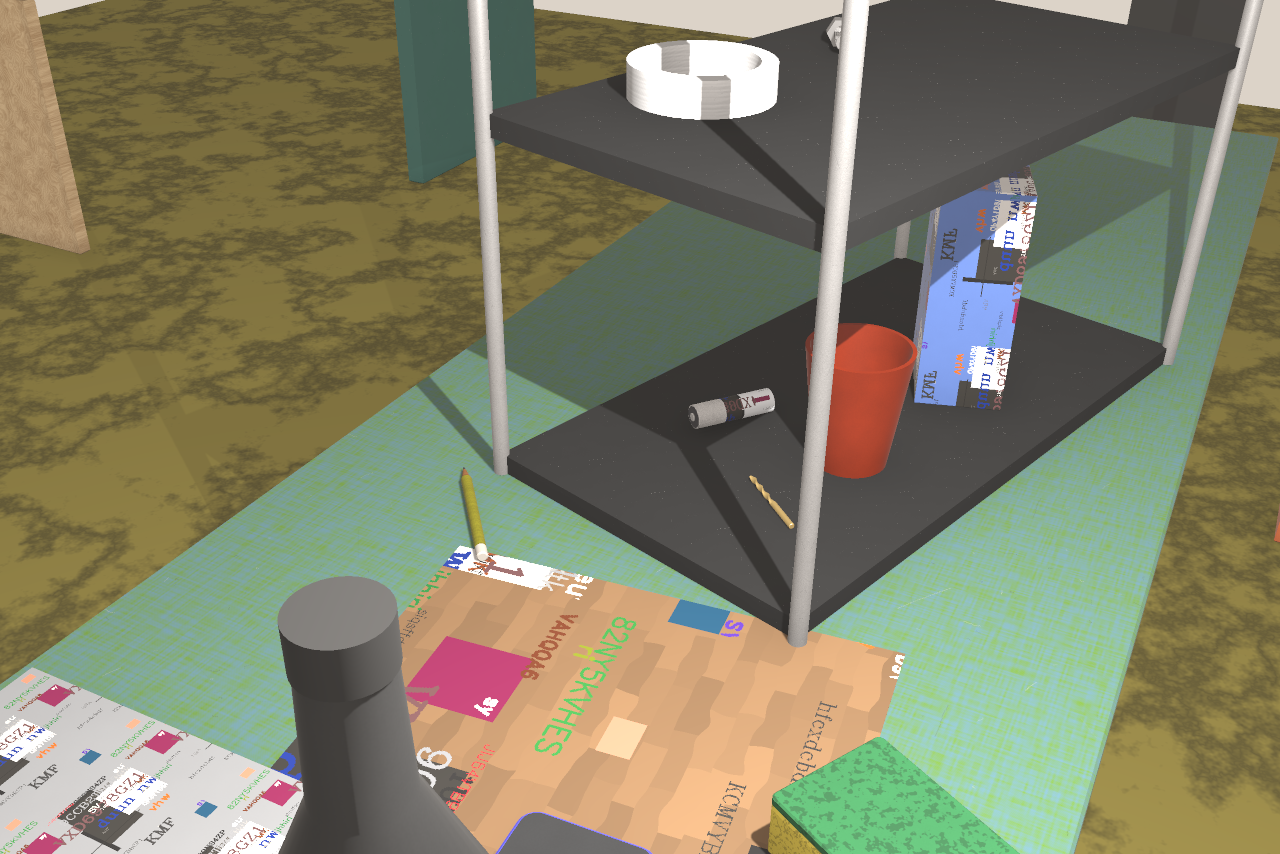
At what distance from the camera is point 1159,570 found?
7.198ft

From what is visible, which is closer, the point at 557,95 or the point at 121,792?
the point at 121,792

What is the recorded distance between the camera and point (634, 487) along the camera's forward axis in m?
0.90

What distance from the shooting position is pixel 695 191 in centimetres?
70.6

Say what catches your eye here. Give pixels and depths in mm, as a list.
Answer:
- pen (474, 517): 879 mm

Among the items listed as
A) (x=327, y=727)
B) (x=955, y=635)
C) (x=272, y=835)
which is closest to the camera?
(x=327, y=727)

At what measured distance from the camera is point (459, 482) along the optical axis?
931mm

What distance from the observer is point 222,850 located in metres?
0.62

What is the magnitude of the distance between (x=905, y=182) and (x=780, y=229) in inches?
3.36

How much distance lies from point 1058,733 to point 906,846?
164mm

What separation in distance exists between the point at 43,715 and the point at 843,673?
1.466 ft

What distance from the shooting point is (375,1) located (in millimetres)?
5735

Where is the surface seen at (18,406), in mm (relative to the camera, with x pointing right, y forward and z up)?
(-1265, 2633, 42)

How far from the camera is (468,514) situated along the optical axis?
886 millimetres

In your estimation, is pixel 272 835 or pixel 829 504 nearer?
pixel 272 835

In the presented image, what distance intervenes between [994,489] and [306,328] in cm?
228.0

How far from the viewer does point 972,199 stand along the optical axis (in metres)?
0.92

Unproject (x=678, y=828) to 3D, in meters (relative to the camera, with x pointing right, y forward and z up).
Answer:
(0.020, 0.657, -0.204)
